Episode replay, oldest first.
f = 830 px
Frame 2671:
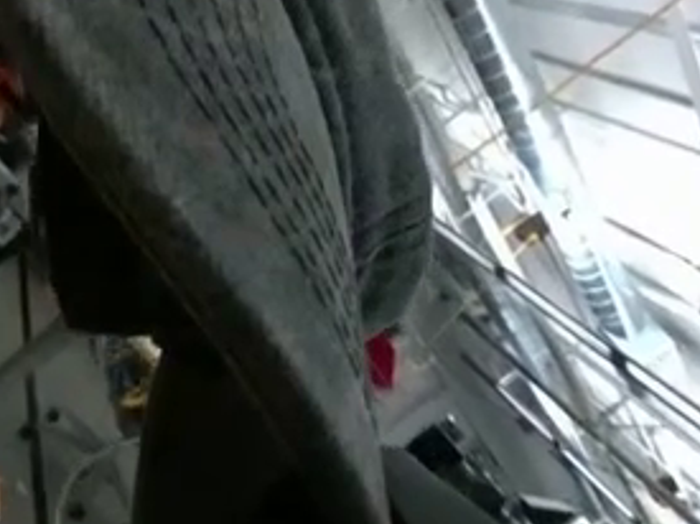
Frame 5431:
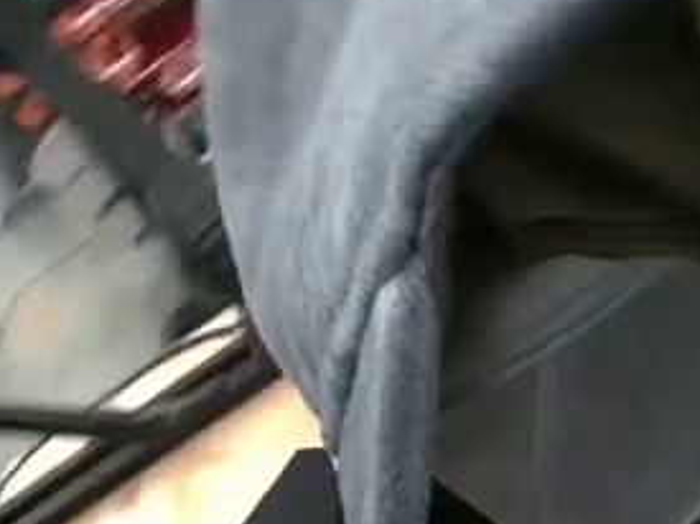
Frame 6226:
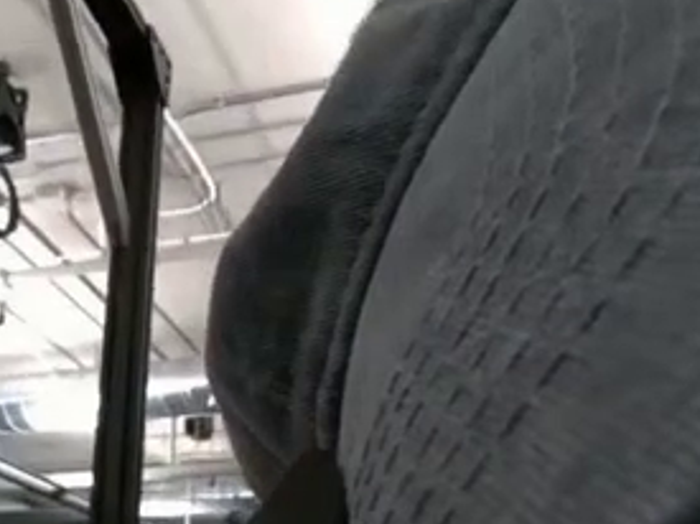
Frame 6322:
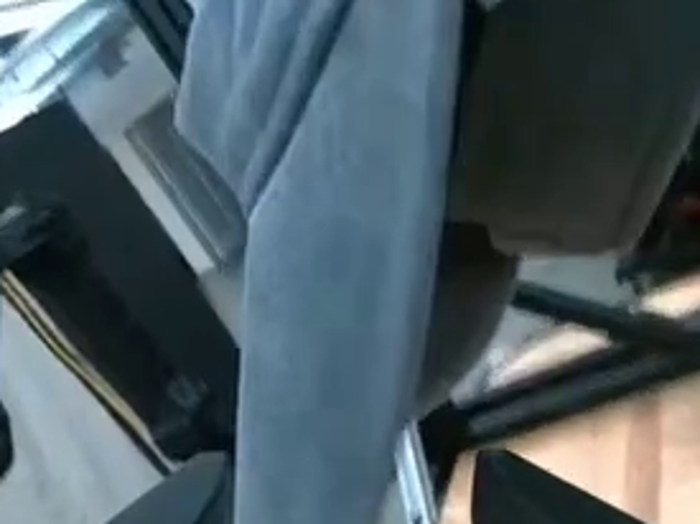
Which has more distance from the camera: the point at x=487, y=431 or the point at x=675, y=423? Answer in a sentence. Between the point at x=675, y=423 and the point at x=487, y=431, the object deeper in the scene is the point at x=487, y=431.
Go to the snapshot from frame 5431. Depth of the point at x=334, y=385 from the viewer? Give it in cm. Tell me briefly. The point at x=334, y=385 is at a depth of 8.0 centimetres.
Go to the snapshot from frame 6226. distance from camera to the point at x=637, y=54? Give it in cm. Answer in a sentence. The distance from the camera to the point at x=637, y=54 is 8.2 centimetres.
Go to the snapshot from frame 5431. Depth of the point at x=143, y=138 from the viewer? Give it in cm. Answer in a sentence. The photo places the point at x=143, y=138 at a depth of 62.5 centimetres.
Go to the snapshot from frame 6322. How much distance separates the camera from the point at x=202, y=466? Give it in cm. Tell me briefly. The point at x=202, y=466 is at a depth of 9.5 centimetres.
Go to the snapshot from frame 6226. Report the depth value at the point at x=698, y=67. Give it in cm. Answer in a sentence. Measured from the camera, the point at x=698, y=67 is 7.5 centimetres away.
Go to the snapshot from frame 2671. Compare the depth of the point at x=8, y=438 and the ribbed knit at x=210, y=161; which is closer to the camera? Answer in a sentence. Between the ribbed knit at x=210, y=161 and the point at x=8, y=438, the nearer to the camera turns out to be the ribbed knit at x=210, y=161.
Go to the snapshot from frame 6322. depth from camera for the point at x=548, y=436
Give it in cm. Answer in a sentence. By my estimate, the point at x=548, y=436 is 68.8 centimetres from the camera.
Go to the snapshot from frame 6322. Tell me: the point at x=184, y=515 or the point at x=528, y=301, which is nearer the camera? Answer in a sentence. Looking at the point at x=184, y=515 and the point at x=528, y=301, the camera sits closer to the point at x=184, y=515.
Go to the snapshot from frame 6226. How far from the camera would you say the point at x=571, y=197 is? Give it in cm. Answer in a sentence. Along the camera's viewing axis, the point at x=571, y=197 is 8.0 centimetres out.
